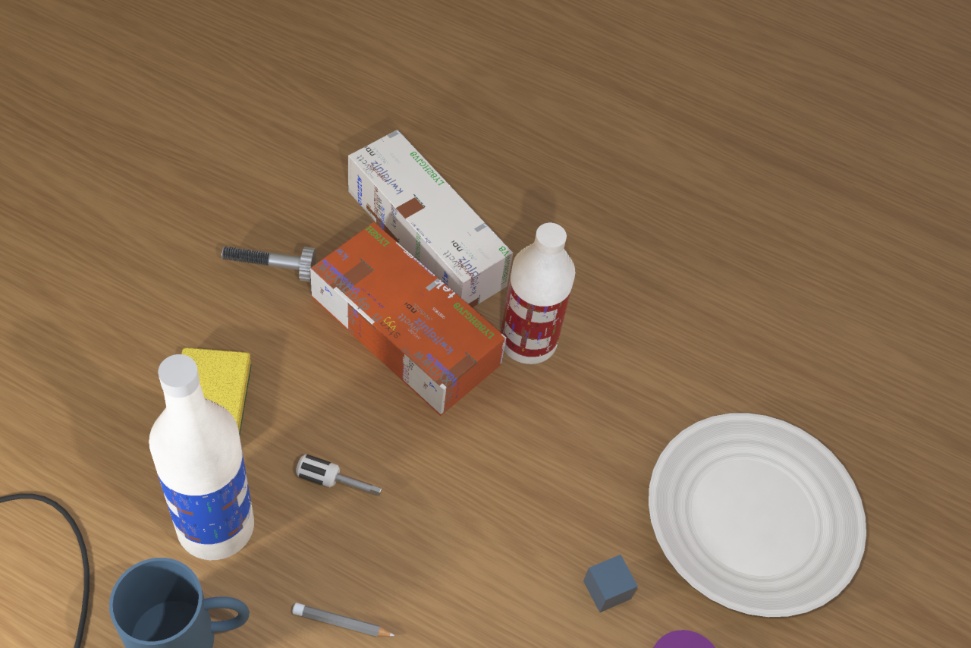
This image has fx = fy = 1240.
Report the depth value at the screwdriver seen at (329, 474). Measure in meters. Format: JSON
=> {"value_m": 1.24}
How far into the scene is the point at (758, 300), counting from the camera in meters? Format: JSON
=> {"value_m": 1.43}
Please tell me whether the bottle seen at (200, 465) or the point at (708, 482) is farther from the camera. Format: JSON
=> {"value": "point at (708, 482)"}
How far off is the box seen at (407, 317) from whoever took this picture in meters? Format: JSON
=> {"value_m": 1.30}
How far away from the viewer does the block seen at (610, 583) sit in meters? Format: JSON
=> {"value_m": 1.19}
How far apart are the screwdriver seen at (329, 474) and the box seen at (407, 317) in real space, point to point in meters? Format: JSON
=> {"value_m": 0.19}
